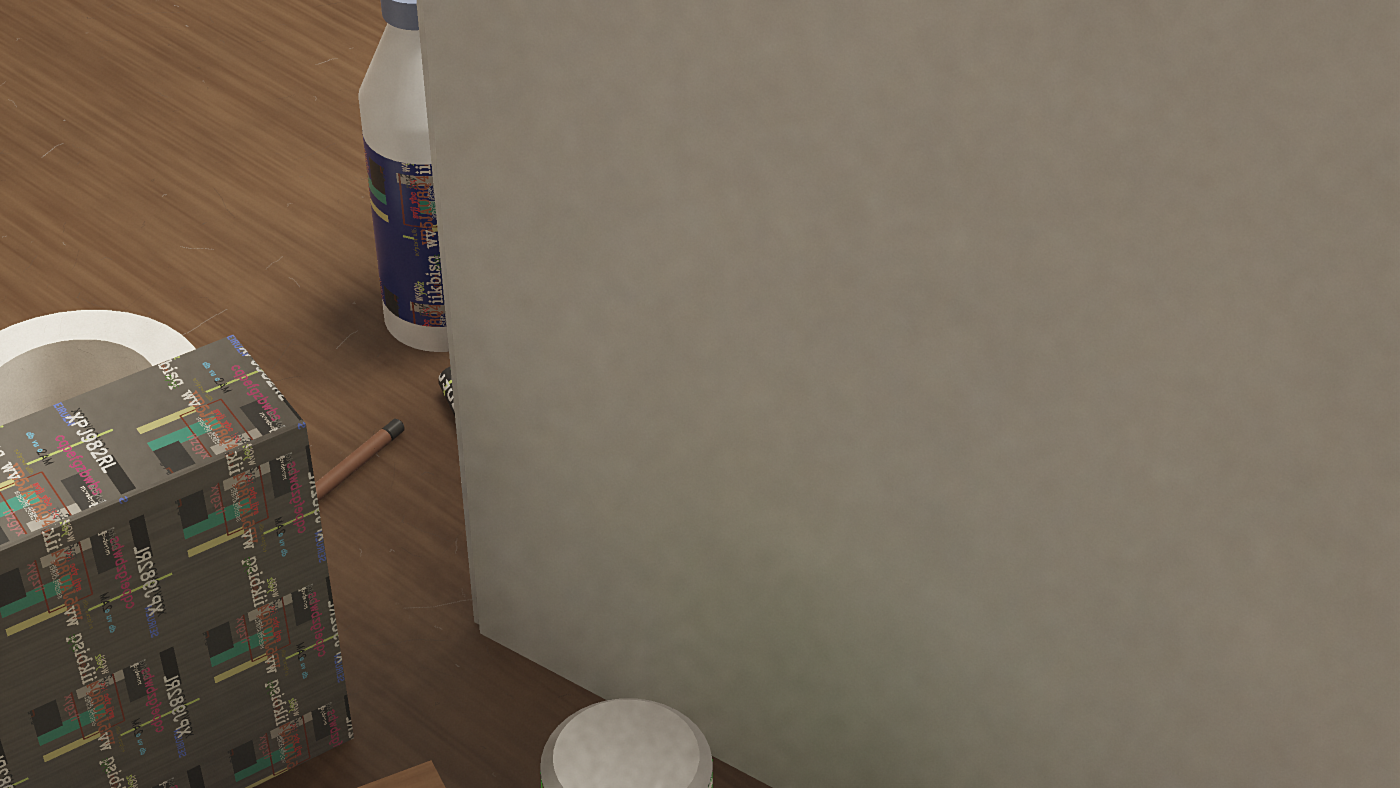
**How much distance separates the camera from the surface at (1054, 403) (cm)?**
Around 65.8 cm.

**The surface at (278, 33) is how far from the camera (cm)?**
Around 124.5 cm.

**Estimate the camera's range to the surface at (1126, 127). Measure in cm.**
Around 58.8 cm.

**For this image, determine the depth of the surface at (1207, 160). Measure in cm.**
Around 57.9 cm.

**Between the surface at (377, 179) and the surface at (667, 723), what's the distance (cm)?**
Around 37.1 cm.

**I want the one farther from the camera, the surface at (377, 179) or the surface at (1196, 451).**
The surface at (377, 179).

**what is distance of the surface at (667, 723) to the camera
Measure in cm.**
Around 70.4 cm.

